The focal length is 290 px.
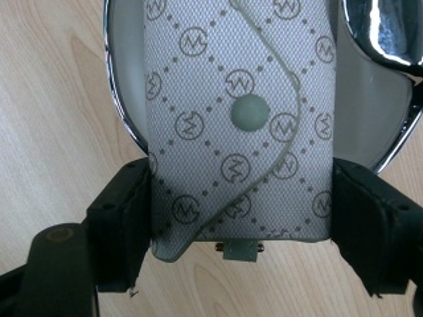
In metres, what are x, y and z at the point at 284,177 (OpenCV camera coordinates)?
(0.021, 0.006, 0.083)

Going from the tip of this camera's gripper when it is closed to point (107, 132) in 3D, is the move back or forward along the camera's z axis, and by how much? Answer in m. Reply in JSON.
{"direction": "forward", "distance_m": 0.085}

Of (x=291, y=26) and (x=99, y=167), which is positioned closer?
(x=291, y=26)

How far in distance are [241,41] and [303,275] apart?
215mm

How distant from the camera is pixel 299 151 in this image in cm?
8.2

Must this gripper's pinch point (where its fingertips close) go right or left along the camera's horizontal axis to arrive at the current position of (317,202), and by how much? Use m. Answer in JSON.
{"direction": "right", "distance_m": 0.022}

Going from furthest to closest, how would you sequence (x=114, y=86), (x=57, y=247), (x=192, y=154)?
(x=114, y=86), (x=192, y=154), (x=57, y=247)

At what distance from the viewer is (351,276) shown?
0.24 m

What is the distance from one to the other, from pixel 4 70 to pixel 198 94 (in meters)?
0.17

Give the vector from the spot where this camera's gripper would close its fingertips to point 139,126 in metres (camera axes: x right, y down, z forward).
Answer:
(-0.043, -0.021, 0.018)

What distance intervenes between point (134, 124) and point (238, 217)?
7.0 cm

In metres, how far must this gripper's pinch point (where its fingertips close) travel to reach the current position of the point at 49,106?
0.15

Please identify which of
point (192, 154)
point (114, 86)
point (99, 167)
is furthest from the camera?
point (99, 167)

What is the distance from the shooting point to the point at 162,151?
0.08 meters

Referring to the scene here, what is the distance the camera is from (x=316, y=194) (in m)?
0.09

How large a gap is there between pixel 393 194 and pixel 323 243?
176mm

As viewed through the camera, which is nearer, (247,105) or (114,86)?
(247,105)

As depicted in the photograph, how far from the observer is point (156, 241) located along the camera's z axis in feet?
0.29

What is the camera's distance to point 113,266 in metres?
0.07

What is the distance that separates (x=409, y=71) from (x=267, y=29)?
48mm

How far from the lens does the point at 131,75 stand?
5.14 inches

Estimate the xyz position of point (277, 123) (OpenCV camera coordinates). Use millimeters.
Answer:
(18, -10, 81)

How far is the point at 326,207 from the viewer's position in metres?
0.09

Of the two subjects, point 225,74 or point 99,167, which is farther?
point 99,167

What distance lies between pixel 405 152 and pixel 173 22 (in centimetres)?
21.8

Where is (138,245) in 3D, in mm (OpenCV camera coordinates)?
(-20, 24, 78)

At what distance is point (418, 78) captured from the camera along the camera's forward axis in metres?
0.09
